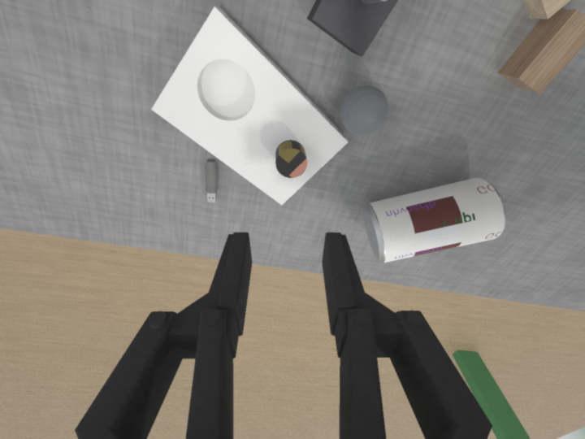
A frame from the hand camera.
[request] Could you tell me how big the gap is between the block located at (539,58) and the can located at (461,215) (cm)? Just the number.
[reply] 8.0
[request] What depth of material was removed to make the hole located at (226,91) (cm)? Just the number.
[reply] 1.1
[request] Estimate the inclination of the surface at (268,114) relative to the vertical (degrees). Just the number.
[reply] 90
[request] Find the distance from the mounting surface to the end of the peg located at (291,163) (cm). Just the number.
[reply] 2.0
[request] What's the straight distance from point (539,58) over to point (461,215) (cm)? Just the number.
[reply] 13.4
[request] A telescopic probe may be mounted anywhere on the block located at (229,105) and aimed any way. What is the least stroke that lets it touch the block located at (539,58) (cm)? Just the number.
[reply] 14.0
